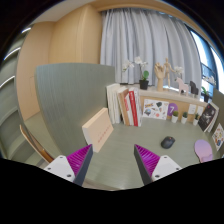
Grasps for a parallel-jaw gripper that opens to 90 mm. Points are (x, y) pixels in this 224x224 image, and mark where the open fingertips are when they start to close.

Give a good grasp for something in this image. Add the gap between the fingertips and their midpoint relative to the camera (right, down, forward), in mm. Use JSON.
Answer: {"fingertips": [[162, 139], [172, 147]], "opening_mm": 86, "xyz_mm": [310, 176, 393]}

